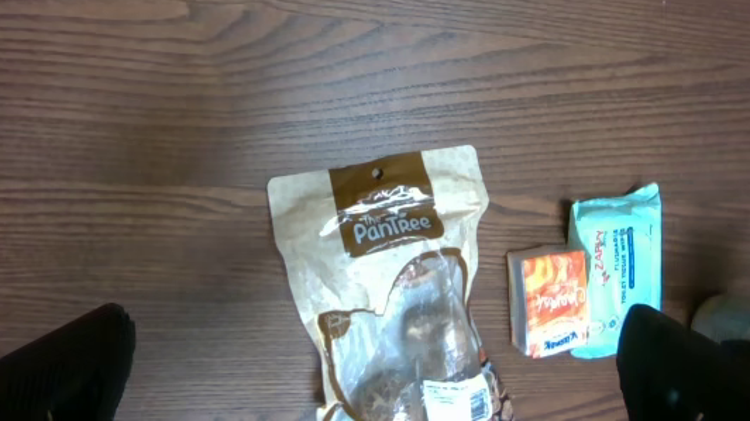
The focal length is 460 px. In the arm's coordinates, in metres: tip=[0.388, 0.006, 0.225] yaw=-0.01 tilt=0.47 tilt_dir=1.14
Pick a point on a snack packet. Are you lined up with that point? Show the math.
Snack packet: pixel (374, 218)
Where the gripper would land: (300, 208)
Error right in the image ≈ 0.048 m
Error up in the image ≈ -0.006 m
Image right, in the arm's axes = (cos(yaw), sin(yaw)) = (cos(-0.01), sin(-0.01)) = (1.000, -0.010)
Image up, in the arm's axes = (-sin(yaw), cos(yaw)) = (0.010, 1.000)
Move = error right × image right + error up × image up = 0.048 × (1.000, -0.010) + (-0.006) × (0.010, 1.000) = (0.048, -0.006) m
Target = tip + move = (0.388, 0.006) + (0.048, -0.006) = (0.436, 0.000) m
Length of the move = √(0.048² + (-0.006)²) = 0.048 m
Lined up (within 0.02 m)? 0.048 ≥ 0.02, so no
